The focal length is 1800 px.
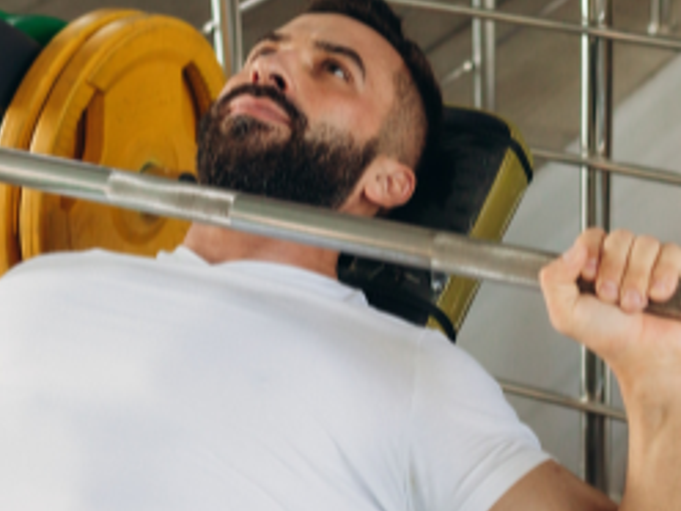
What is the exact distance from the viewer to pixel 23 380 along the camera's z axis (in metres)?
1.45

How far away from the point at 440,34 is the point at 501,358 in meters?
0.93

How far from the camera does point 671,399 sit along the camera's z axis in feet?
4.15

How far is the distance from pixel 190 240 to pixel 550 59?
1984mm

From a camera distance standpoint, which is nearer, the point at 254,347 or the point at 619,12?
the point at 254,347

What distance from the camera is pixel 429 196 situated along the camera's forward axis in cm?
185

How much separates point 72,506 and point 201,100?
0.90 metres

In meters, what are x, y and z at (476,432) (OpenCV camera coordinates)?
(0.11, 0.14, 1.44)

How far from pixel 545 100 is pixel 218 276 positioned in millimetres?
1882

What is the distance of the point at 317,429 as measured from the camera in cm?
143

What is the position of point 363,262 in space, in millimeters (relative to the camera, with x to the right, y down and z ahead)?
(23, 7, 1739)

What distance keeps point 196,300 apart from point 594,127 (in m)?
0.99

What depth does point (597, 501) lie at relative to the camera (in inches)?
55.1

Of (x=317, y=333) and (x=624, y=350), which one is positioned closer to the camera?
(x=624, y=350)

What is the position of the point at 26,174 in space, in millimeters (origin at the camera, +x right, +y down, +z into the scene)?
(-242, -62, 1388)

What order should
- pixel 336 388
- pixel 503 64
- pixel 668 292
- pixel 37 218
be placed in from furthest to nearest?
pixel 503 64, pixel 37 218, pixel 336 388, pixel 668 292

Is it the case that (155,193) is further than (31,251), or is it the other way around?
(31,251)

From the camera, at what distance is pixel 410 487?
1.45 meters

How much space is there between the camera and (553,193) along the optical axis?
3.03 meters

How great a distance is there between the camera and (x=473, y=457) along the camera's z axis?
143 cm

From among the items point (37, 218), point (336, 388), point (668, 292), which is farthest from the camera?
point (37, 218)

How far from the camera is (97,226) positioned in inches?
78.9

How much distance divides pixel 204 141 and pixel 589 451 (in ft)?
3.47
